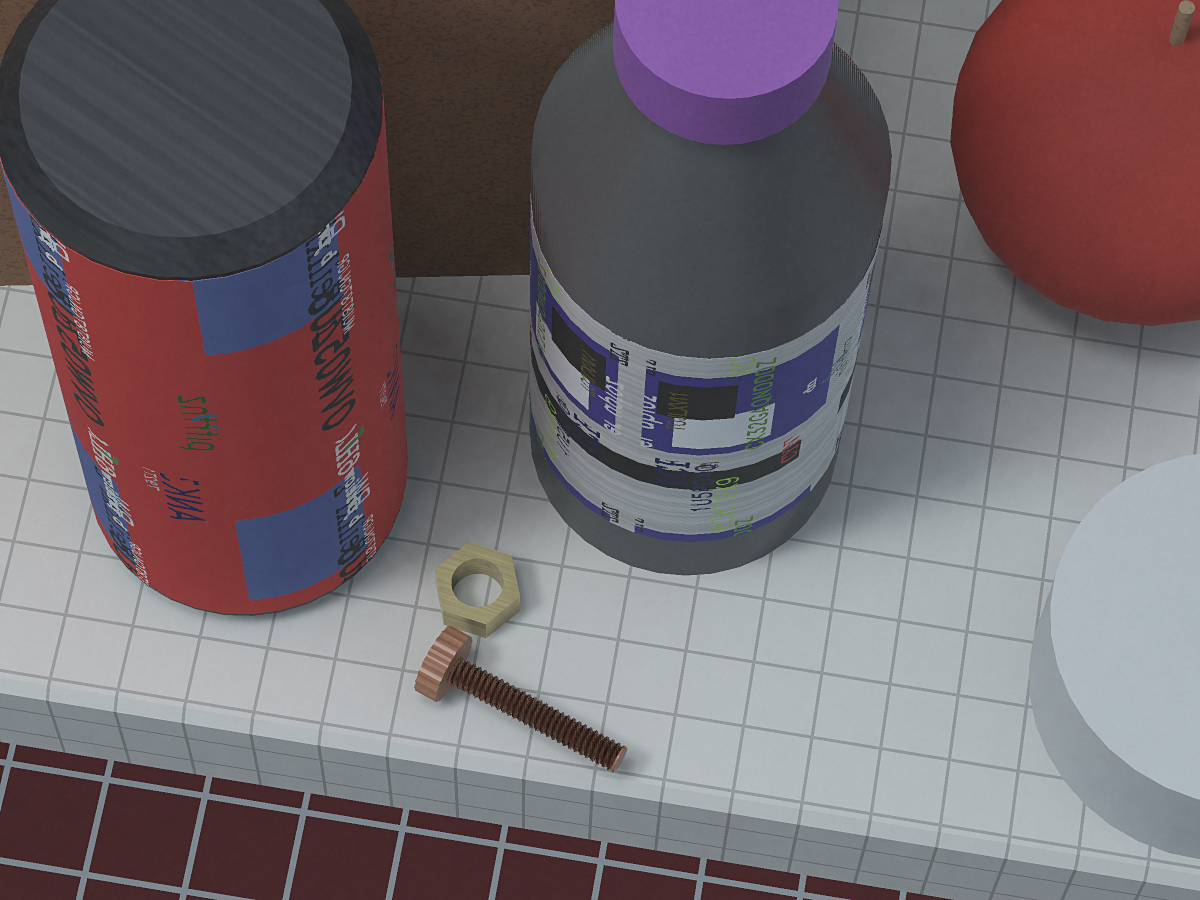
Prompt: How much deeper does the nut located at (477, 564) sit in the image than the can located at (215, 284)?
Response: 11.7 centimeters.

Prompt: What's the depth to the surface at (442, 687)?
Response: 61.9 centimeters.

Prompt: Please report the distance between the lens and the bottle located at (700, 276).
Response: 53.8 centimeters.

